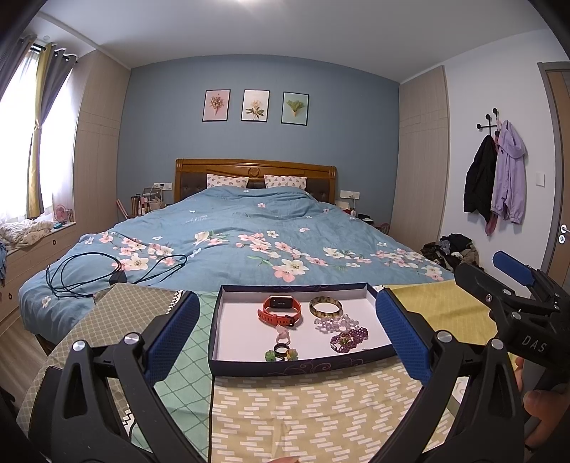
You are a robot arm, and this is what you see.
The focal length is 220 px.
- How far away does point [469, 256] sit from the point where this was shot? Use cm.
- Around 128.4cm
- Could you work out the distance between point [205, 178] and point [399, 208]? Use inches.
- Around 91.9in
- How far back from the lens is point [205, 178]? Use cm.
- Around 220.1cm
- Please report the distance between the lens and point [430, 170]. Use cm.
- Around 191.1cm
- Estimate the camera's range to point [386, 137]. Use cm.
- Around 242.9cm
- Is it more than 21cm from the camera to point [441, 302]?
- Yes
